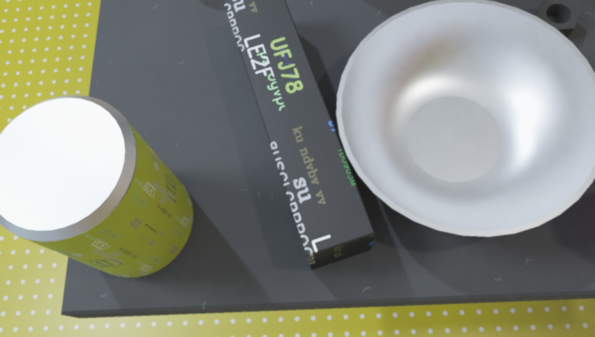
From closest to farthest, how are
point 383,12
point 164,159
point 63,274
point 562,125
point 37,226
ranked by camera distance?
point 37,226
point 562,125
point 164,159
point 383,12
point 63,274

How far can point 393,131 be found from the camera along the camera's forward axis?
1.150 feet

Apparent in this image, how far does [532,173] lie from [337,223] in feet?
0.429

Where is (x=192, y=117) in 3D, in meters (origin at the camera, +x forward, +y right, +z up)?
(0.372, -0.074, 0.036)

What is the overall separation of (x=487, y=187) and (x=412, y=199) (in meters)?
0.051

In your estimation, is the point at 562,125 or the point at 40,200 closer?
the point at 40,200

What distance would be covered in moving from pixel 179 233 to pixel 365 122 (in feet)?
0.446

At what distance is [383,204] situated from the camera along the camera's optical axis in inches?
13.33

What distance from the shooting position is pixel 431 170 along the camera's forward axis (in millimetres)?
340

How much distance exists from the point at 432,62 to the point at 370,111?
0.057 m

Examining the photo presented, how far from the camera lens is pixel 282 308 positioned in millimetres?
335

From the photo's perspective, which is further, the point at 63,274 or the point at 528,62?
the point at 63,274

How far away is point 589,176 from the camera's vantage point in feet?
0.937

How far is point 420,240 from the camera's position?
0.329m

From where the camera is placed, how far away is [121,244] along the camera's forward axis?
0.269m

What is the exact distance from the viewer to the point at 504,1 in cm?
38.6

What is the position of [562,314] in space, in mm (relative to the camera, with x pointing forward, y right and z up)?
(902, 454, -250)
